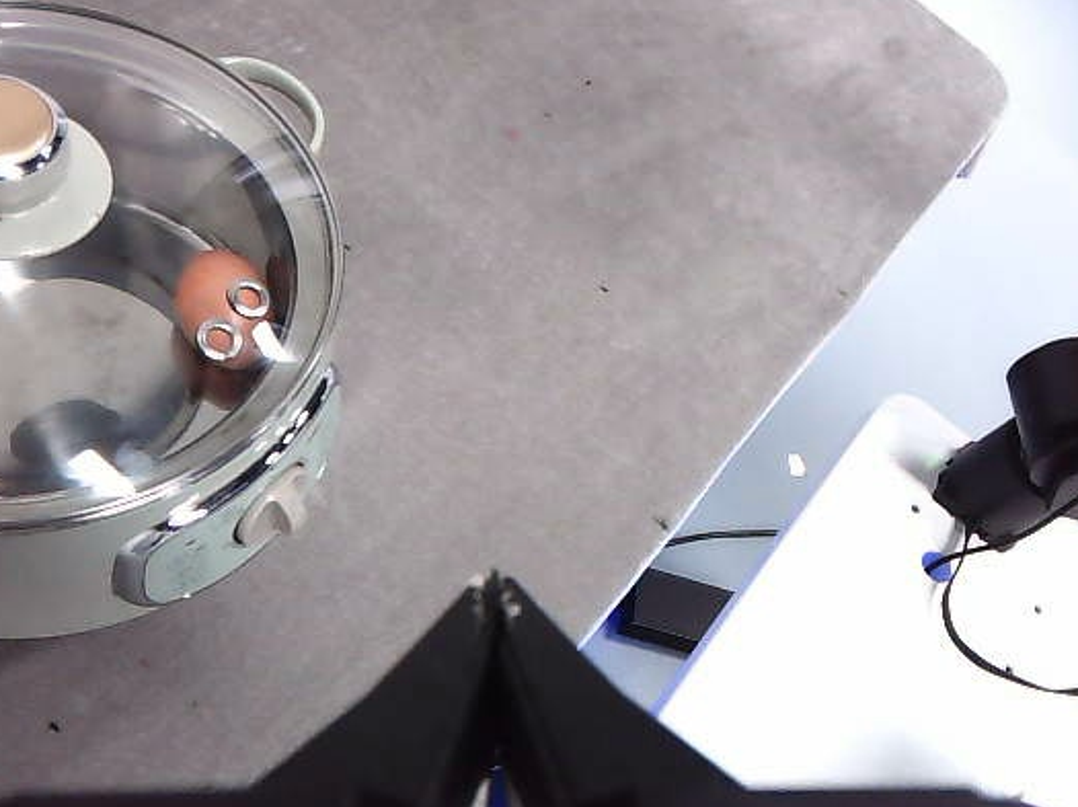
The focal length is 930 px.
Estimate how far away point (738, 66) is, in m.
0.78
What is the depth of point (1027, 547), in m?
0.59
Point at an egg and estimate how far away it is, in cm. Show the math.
Pixel: (220, 288)
Edge pixels: (177, 310), (267, 310)
Apparent size = 267 − 177 = 90 px
True size ≈ 3.6 cm
Distance = focal length × true size / apparent size = 930 × 3.6 / 90 = 37.2 cm
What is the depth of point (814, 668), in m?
0.51
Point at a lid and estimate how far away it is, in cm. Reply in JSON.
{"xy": [33, 333], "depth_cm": 46.2}
